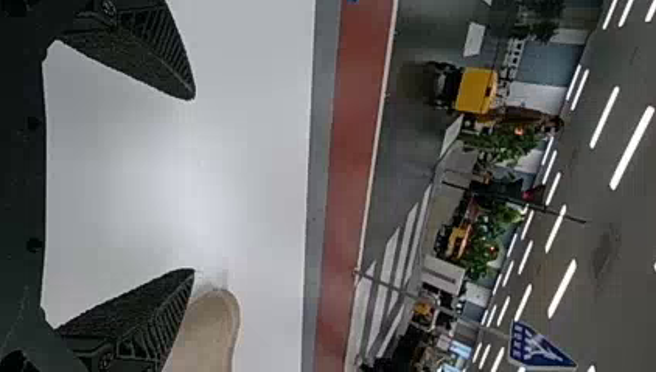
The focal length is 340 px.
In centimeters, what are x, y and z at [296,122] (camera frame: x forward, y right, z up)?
(39.9, -3.8, 7.6)

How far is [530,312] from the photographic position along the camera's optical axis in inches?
298.07

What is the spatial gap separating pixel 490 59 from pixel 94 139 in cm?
1084.4

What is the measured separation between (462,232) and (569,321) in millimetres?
3714

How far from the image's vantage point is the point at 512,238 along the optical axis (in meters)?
12.921

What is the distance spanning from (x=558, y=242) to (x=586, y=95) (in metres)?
4.757

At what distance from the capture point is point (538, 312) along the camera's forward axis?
6.985 metres

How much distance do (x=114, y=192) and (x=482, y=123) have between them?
29.465 ft

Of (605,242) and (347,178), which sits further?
(605,242)

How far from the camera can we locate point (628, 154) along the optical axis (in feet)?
16.007

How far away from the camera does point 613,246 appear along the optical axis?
4.491m

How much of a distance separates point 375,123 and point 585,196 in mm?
5748

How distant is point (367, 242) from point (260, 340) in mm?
3397

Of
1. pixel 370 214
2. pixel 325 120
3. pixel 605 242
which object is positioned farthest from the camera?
pixel 605 242

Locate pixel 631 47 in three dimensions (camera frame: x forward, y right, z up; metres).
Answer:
(6.537, 5.969, 2.723)

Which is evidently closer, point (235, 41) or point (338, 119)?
point (235, 41)

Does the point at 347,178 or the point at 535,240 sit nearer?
the point at 347,178

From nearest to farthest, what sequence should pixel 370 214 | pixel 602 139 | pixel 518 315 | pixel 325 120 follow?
1. pixel 325 120
2. pixel 370 214
3. pixel 602 139
4. pixel 518 315

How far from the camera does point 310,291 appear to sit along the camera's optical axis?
269.8cm

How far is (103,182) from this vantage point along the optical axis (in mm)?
240

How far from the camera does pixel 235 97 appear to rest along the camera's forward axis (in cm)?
30.8

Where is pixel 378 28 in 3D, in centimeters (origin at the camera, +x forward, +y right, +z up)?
(245.1, 37.0, 115.3)

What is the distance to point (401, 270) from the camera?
608.1 cm
